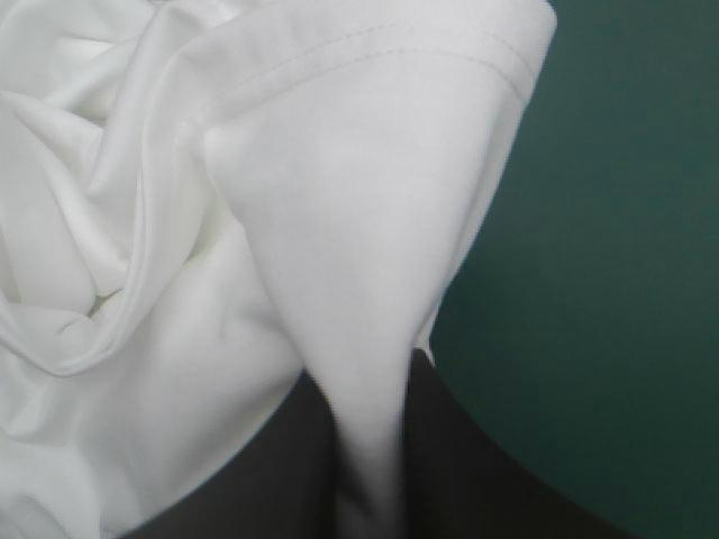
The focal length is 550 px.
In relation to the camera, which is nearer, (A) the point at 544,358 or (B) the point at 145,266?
(B) the point at 145,266

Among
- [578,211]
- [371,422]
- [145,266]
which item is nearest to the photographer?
[371,422]

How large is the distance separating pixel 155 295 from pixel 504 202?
0.438ft

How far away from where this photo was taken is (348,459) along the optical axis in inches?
4.06

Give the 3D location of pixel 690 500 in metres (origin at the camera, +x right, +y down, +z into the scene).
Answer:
(0.132, 0.102, 0.223)

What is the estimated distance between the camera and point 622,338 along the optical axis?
0.220 metres

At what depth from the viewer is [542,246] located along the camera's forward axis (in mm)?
219

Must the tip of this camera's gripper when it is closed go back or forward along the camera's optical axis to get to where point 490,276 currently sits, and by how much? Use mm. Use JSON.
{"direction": "forward", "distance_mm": 100}

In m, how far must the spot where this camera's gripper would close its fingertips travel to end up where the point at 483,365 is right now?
0.115

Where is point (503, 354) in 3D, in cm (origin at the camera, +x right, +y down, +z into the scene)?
(5.9, 4.5, 22.4)

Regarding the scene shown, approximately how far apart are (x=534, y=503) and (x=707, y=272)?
18.9 cm

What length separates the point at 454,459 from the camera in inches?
3.03

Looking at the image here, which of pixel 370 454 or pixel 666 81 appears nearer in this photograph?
pixel 370 454

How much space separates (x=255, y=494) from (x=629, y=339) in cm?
19.3

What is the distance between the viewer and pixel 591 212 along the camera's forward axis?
21.7cm

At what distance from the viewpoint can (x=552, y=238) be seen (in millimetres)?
219

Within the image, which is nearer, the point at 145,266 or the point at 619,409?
the point at 145,266

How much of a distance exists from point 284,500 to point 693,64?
21.9 centimetres

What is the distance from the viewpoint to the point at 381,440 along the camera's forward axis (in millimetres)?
98

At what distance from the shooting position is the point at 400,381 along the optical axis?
0.101 meters

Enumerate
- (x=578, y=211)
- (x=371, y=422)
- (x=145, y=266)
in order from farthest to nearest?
(x=578, y=211), (x=145, y=266), (x=371, y=422)

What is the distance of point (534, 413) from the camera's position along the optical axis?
22.5cm

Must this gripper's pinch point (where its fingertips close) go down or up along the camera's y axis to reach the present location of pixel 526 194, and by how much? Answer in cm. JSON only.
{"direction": "up", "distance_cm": 5.1}

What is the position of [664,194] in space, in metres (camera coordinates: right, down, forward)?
(0.117, -0.019, 0.214)

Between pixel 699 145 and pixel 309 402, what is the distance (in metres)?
0.191

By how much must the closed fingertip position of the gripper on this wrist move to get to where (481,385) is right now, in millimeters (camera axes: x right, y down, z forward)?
(49, 26, 104)
